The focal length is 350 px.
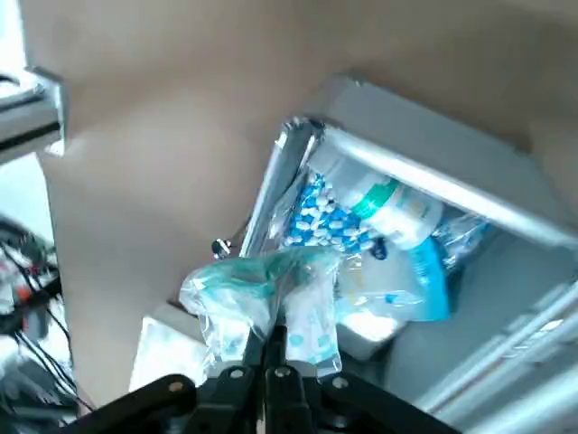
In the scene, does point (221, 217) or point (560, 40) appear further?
point (221, 217)

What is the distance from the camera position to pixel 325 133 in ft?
0.51

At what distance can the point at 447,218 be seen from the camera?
0.839 feet

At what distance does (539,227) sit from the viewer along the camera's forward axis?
151mm

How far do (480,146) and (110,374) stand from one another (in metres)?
0.68

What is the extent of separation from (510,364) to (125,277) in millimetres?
432

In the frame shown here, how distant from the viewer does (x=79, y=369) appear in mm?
650

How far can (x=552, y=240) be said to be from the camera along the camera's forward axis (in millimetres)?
152

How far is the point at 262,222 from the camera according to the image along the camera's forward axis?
199 millimetres

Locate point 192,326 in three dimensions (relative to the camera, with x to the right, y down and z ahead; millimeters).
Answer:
(-127, 141, 454)

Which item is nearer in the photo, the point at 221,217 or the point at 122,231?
the point at 221,217

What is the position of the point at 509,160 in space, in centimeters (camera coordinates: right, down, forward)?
(13.5, -3.6, 21.3)

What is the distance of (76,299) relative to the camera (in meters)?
0.52

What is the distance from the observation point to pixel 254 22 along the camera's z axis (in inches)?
9.90

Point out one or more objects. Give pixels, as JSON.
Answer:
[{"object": "clear wrapped packet", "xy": [266, 303]}]

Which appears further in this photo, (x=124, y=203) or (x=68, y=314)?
(x=68, y=314)

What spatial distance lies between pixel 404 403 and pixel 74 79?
368 mm

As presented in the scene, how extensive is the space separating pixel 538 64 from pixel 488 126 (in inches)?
1.75
